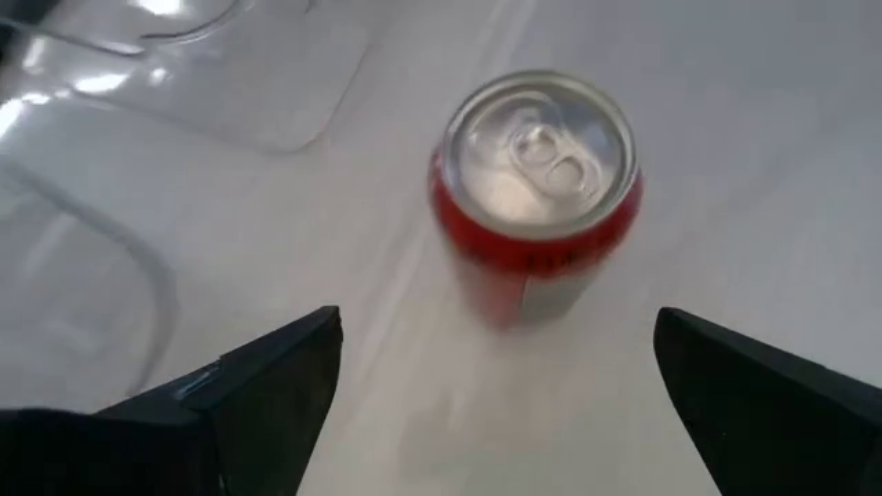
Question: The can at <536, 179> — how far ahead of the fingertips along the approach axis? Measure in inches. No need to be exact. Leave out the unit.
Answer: 1

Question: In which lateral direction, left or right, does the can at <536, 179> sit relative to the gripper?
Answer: right

